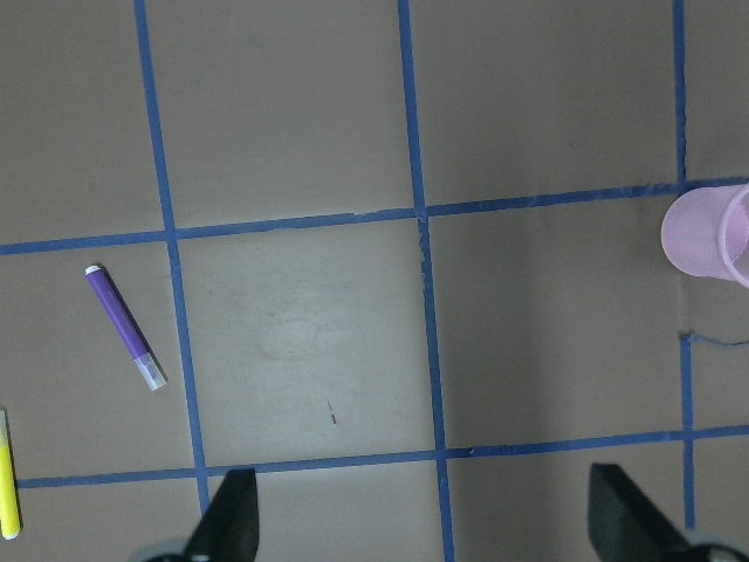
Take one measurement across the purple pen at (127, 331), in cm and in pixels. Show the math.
Real span ≈ 13.4 cm
Opposite edges: (91, 266), (159, 387)
Span in the image = √((159 - 91)² + (387 - 266)²) = 139 px
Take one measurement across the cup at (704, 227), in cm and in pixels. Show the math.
Real span ≈ 7.9 cm
Opposite edges: (704, 187), (704, 276)
Span in the image = 276 - 187 = 89 px
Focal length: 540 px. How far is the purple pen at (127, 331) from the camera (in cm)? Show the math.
Distance = focal length · real span / span in the image = 540 · 13.4 / 139 = 52.1 cm
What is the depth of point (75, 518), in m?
0.558
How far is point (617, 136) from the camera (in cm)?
49.7
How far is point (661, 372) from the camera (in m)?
0.521
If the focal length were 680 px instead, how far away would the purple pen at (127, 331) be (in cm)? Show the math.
Distance = focal length · real span / span in the image = 680 · 13.4 / 139 = 65.6 cm
